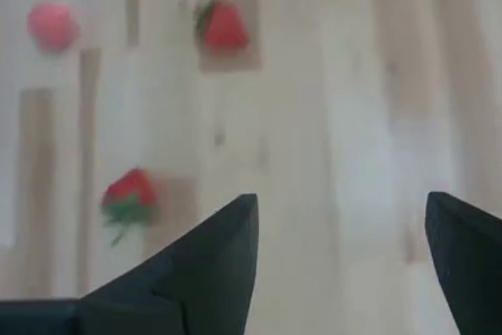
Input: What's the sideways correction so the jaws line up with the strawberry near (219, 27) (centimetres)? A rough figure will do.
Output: left 7 centimetres
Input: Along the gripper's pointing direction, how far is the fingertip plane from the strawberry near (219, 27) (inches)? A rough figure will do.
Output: 8 inches
